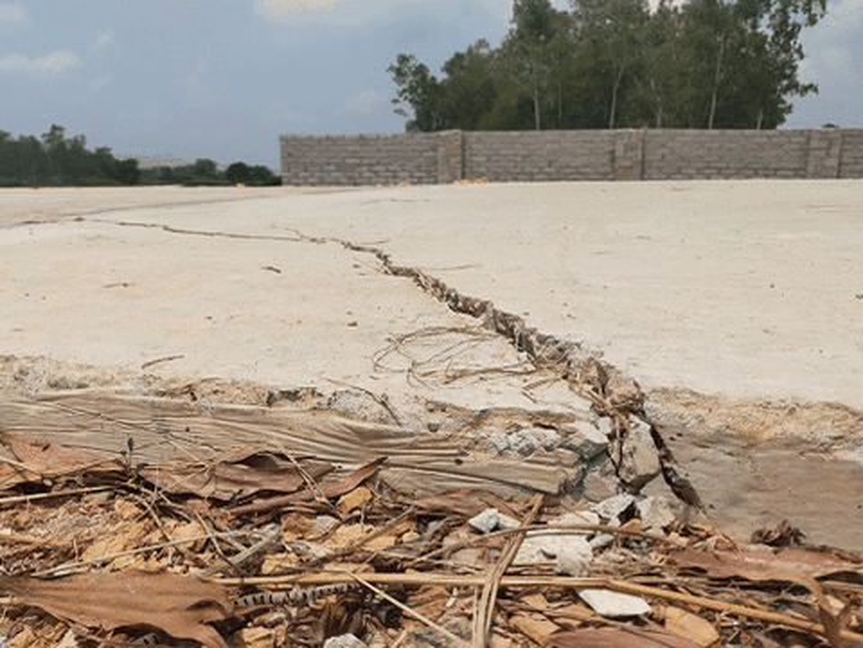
- longest dimension the small white stone located at (x=613, y=603)
- Best guess, 0.053 m.
- What's the range from the camera to the small white stone located at (x=613, y=603)?
- 0.700 m from the camera.
- I want to know how far the dry brown leaf located at (x=234, y=477) is from the concrete rubble chunk located at (x=556, y=551).
- About 0.297 m.
